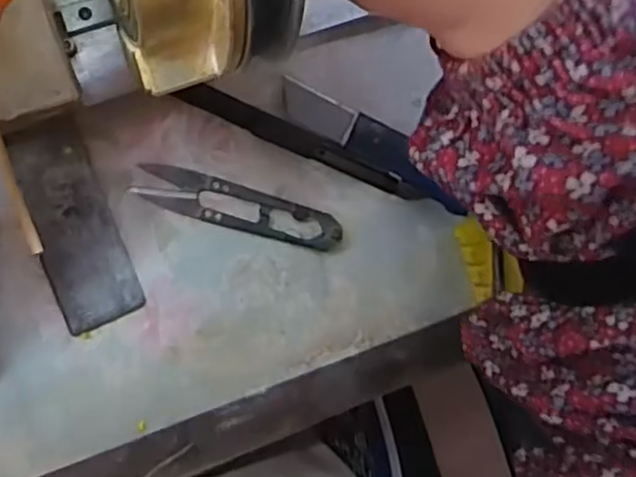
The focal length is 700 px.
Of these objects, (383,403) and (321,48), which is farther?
(383,403)

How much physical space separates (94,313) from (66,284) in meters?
0.019

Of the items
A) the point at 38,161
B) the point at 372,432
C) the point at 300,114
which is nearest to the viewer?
the point at 38,161

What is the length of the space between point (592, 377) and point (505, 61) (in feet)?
0.424

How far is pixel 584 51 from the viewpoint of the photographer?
221mm

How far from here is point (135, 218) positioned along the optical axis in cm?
33.1

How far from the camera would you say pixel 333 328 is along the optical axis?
0.358 metres

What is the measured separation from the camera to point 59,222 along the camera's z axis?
0.315 meters

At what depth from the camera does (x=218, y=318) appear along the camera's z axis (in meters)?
0.343

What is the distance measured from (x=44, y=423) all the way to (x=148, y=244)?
0.097 m

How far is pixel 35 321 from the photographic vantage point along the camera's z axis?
32.0 cm

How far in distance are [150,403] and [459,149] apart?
18.7cm

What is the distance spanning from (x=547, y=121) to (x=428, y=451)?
18.94 inches

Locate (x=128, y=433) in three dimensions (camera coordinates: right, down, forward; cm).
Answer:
(-9.0, 9.3, 33.1)

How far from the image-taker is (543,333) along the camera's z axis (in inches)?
11.02

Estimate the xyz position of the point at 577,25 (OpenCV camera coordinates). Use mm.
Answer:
(77, -64, 220)

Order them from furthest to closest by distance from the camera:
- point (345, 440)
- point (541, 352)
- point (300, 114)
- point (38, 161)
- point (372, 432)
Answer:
point (372, 432) > point (345, 440) > point (300, 114) > point (38, 161) > point (541, 352)

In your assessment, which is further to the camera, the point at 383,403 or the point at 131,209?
the point at 383,403

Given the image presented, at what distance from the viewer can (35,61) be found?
0.295 metres

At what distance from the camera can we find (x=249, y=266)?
0.345 metres

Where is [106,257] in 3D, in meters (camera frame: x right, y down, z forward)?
(-0.100, 0.009, 0.323)

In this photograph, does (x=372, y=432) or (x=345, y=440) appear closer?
(x=345, y=440)

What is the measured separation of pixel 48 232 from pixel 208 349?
0.312 ft
